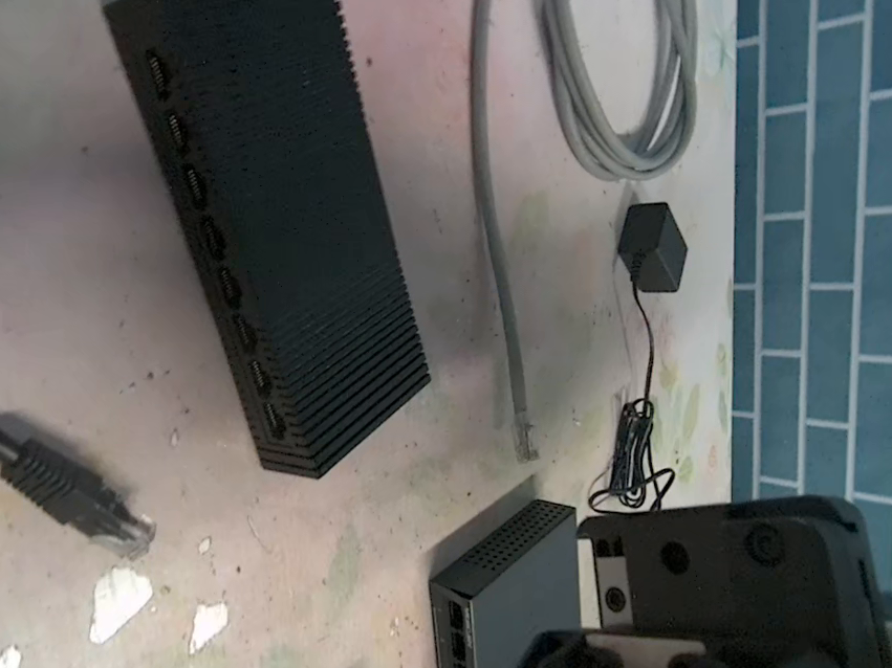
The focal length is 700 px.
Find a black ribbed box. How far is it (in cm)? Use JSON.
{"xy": [234, 46], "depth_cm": 19.3}
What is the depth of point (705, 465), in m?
0.664
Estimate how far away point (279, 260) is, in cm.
21.3
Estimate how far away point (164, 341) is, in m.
0.215
